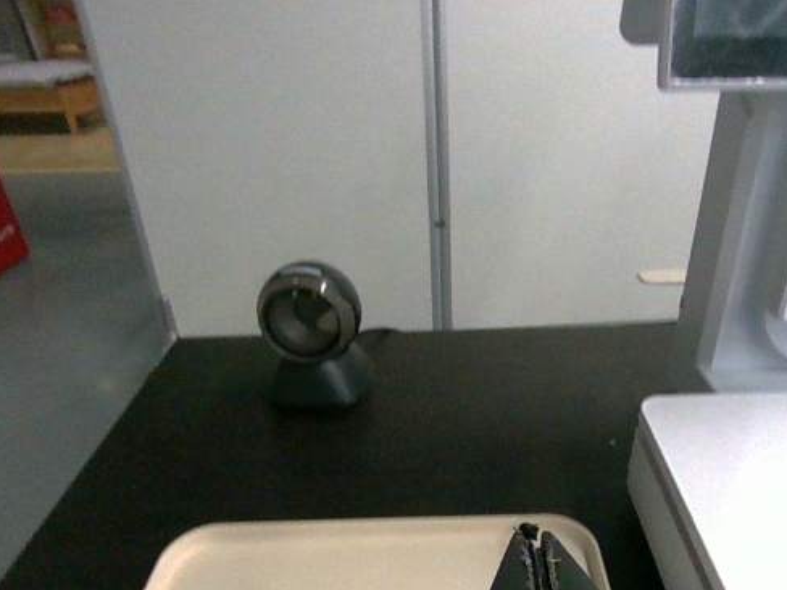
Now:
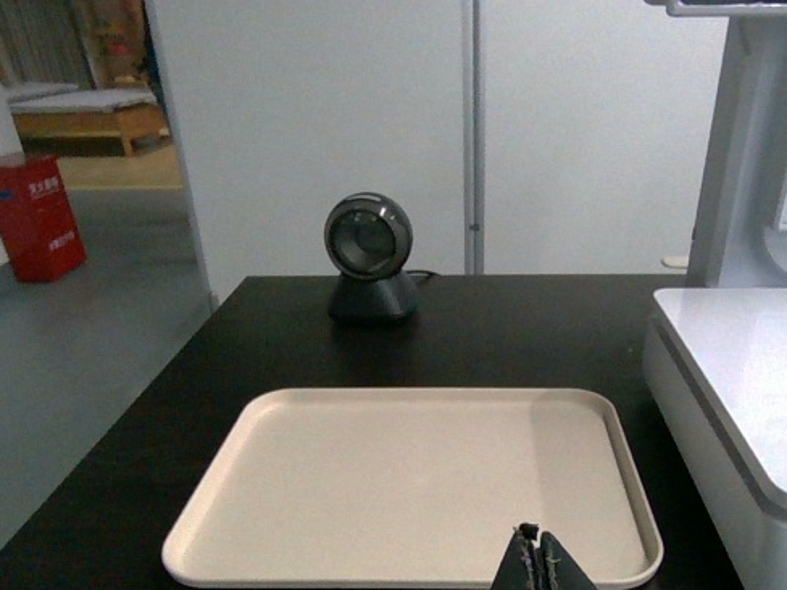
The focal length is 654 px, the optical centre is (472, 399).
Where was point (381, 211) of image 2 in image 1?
[322, 288]
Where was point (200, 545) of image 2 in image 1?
out of view
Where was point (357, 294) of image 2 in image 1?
[299, 379]
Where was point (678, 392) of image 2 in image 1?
[673, 550]
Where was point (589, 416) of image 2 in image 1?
hidden
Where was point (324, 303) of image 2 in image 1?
[264, 384]
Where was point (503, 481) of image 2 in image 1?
out of view
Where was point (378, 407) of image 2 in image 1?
[322, 542]
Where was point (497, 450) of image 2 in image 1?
out of view
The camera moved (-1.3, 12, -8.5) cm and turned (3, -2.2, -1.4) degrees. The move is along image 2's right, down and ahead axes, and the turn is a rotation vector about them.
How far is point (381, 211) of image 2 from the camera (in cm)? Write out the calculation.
Match in image 1: (322, 288)
Lens distortion: small
With the camera's turn undone = (322, 288) rotated by (-3, 2.2, 1.4) degrees = (352, 320)
Shift in y = 320 - 211 = 109 px
Pixels from centre = 320 - 399 = -79 px
Depth = (focal length * move down - pixels from centre * move ahead) / shift = (654 * 12 - (-79) * (-8.5)) / 109 = (7848 - 671.5) / 109 = 7176.5 / 109 = 65.8 cm
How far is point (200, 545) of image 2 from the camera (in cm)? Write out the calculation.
Match in image 1: out of view, so can't triangulate
Estimated depth: about 41.0 cm
